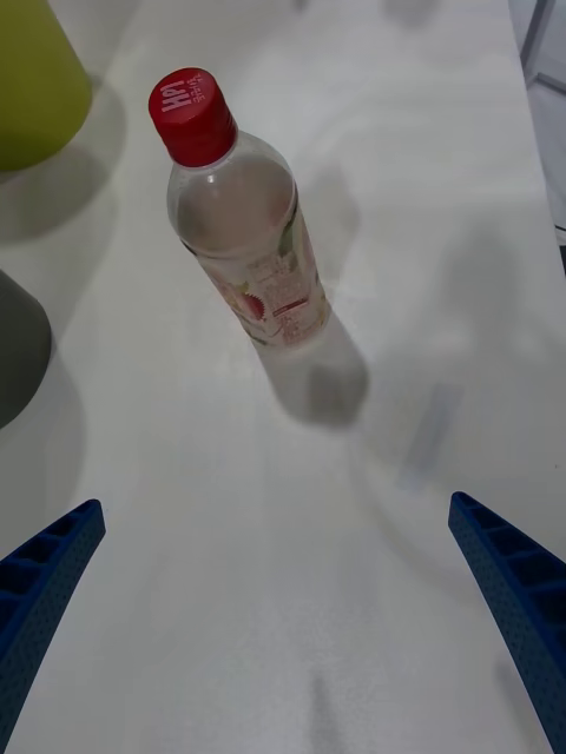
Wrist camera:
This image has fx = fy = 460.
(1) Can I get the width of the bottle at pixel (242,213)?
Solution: 65 millimetres.
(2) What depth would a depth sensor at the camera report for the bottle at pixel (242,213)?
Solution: 219 millimetres.
